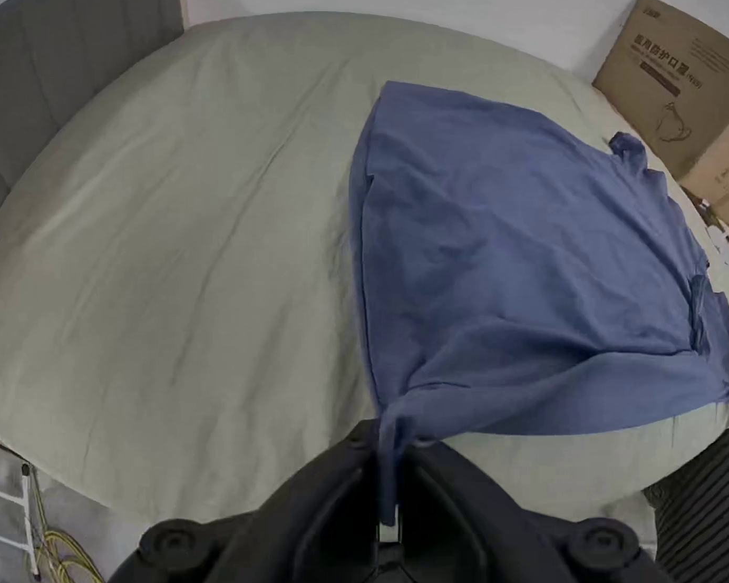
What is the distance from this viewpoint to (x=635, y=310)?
0.225 metres

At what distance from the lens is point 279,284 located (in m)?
0.210

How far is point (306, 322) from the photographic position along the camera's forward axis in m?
0.199

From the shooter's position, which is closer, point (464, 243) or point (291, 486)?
point (291, 486)

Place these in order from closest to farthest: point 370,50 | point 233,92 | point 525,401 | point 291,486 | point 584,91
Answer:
point 291,486 → point 525,401 → point 233,92 → point 370,50 → point 584,91

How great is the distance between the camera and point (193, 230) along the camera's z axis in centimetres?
22.7

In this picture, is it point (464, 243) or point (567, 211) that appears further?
point (567, 211)

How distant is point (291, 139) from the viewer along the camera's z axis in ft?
0.956

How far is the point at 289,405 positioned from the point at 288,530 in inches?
5.09

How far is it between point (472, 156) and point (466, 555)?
35.2cm

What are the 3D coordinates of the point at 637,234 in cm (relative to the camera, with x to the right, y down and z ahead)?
(37.7, -8.4, 29.7)

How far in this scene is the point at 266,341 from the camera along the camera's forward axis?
0.190m

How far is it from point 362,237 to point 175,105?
0.382 meters

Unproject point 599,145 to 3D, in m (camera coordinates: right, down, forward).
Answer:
(0.450, -0.292, 0.417)

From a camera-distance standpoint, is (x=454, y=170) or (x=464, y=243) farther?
(x=454, y=170)

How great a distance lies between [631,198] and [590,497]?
44.9cm

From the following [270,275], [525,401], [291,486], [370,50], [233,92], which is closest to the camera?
[291,486]

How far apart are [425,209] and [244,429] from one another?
220mm

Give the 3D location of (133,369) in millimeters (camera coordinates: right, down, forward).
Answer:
(-167, 54, 170)

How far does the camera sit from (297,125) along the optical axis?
0.307 meters

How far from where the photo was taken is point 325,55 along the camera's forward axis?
1.434ft

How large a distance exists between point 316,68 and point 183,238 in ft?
1.217

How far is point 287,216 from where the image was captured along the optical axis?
240 mm
